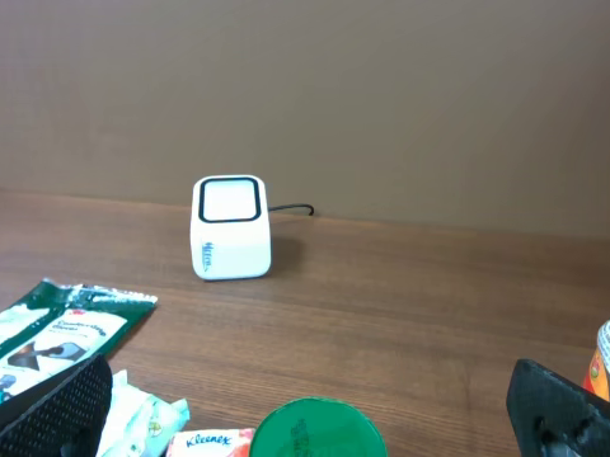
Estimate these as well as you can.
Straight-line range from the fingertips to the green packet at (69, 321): 37 cm.
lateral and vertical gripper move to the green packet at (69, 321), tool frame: Left 23 cm, down 17 cm.
